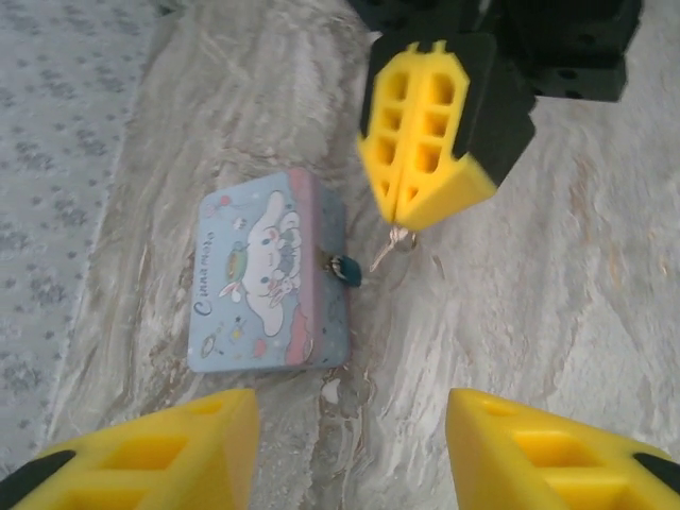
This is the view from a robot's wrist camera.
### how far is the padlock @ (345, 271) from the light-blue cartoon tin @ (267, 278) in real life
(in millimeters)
Best guess: 71 mm.

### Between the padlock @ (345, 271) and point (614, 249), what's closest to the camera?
Point (614, 249) is closer.

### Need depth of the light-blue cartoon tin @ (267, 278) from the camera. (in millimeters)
The camera is 354 mm from the light-blue cartoon tin @ (267, 278).

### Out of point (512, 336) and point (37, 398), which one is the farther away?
Point (37, 398) is further.

